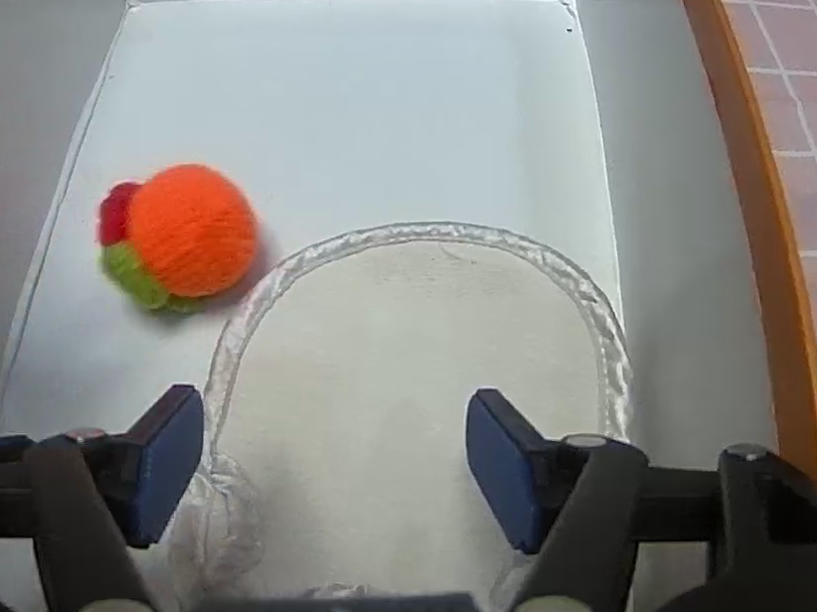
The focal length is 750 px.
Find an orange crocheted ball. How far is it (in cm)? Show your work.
Position in the image: (191, 223)
Endpoints: (156, 175), (230, 286)
Size in the image = √((230 − 156)² + (286 − 175)²) = 133 px
True size ≈ 4.1 cm
Depth = focal length × true size ÷ size in the image = 750 × 4.1 ÷ 133 = 23.1 cm
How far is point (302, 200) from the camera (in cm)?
27.0
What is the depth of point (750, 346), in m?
0.130
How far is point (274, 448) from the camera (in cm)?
21.7
